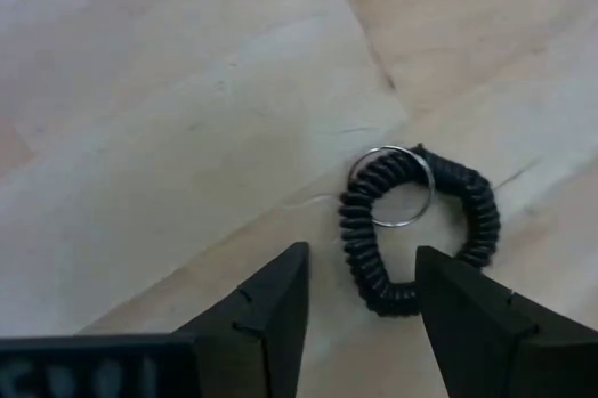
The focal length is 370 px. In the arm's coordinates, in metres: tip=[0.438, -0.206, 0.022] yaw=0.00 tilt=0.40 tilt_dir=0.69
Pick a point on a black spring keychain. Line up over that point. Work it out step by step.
Black spring keychain: pixel (411, 164)
Going straight down, the gripper lands at: (366, 260)
Gap right in the image ~ 0.012 m
Gap up in the image ~ 0.028 m
Image right, in the arm's axes = (cos(yaw), sin(yaw)) = (cos(0.00), sin(0.00)) = (1.000, 0.000)
Image up, in the arm's axes = (-sin(yaw), cos(yaw)) = (0.000, 1.000)
Move = gap right * image right + gap up * image up = 0.012 * (1.000, 0.000) + 0.028 * (0.000, 1.000) = (0.012, 0.028) m
Goal = tip + move = (0.438, -0.206) + (0.012, 0.028) = (0.450, -0.178) m
Length of the move = sqrt(0.012**2 + 0.028**2) = 0.030 m
Lined up to begin with (within 0.02 m)? 0.030 >= 0.02, so no
